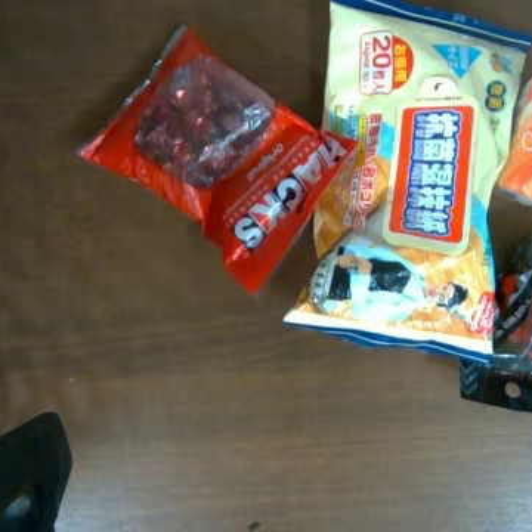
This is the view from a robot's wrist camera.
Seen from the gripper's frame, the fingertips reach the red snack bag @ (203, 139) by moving 6.4 cm left, 1.2 cm up and 23.3 cm forward.
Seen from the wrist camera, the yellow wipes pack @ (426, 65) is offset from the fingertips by 7.4 cm right.
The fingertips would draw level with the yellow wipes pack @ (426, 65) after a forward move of 24.9 cm.
